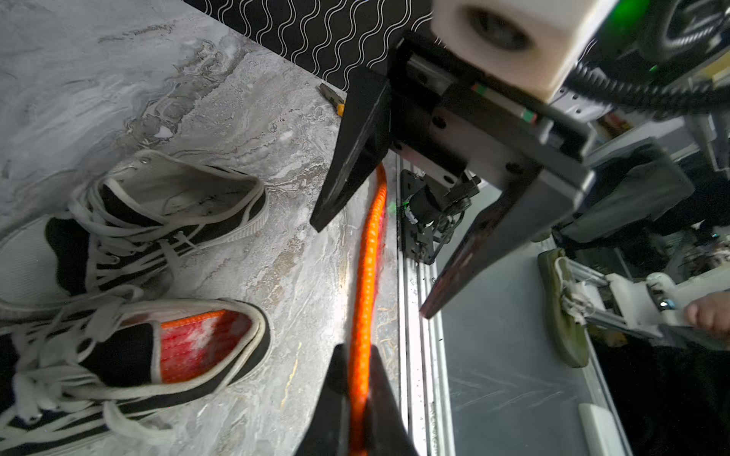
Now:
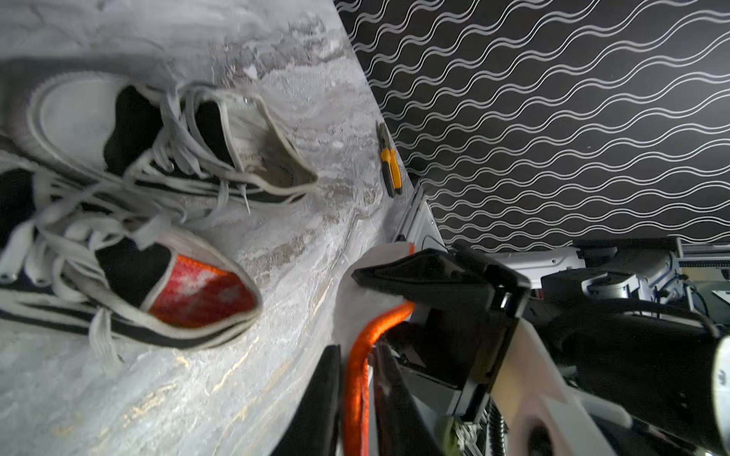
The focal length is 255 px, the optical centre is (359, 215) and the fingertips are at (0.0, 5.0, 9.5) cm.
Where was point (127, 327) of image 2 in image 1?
[141, 403]
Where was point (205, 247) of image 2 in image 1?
[173, 303]
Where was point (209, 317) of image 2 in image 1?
[224, 354]
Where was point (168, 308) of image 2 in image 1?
[191, 366]
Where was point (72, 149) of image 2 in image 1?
[33, 296]
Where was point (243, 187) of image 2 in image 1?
[181, 235]
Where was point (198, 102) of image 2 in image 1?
[99, 194]
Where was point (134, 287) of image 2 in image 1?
[142, 369]
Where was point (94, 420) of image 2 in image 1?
out of view
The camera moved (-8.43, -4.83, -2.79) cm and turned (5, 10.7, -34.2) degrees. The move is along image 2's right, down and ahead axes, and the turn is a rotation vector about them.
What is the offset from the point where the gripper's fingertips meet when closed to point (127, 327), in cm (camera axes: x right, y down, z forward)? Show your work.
In image 1: (141, 403)
Lens distortion: small
Without the rotation = (141, 403) rotated by (-5, -10.7, 34.2) degrees = (-81, 266)
Disparity in x = -81 − 127 = -208 px
Pixels from centre = -81 − 359 = -440 px
Depth = (focal length × move right − pixels from centre × move ahead) / disparity = (255 × (-8.43) − (-440) × (-2.79)) / (-208) = (-2149.65 − 1227.6) / (-208) = -3377.25 / (-208) = 16.2 cm
Right of the camera ≈ -14.7 cm
Down from the camera ≈ 6.7 cm
From the fingertips = (right, down, depth) − fingertips = (-14.7, 6.7, 16.2) − (0.0, 5.0, 9.5) = (-14.7, 1.7, 6.7) cm
Between the fingers? no
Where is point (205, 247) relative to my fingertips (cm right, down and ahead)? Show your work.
In image 1: (173, 303)
Lens distortion: small
Without the rotation = (173, 303) rotated by (-5, -10.7, 34.2) degrees = (55, 184)
Disparity in x = 55 − 205 = -150 px
Pixels from centre = 55 − 359 = -304 px
Depth = (focal length × move right − pixels from centre × move ahead) / disparity = (255 × (-8.43) − (-304) × (-2.79)) / (-150) = (-2149.65 − 848.16) / (-150) = -2997.81 / (-150) = 20.0 cm
Right of the camera ≈ -12.0 cm
Down from the camera ≈ 2.3 cm
From the fingertips = (right, down, depth) − fingertips = (-12.0, 2.3, 20.0) − (0.0, 5.0, 9.5) = (-12.0, -2.7, 10.5) cm
Between the fingers? no
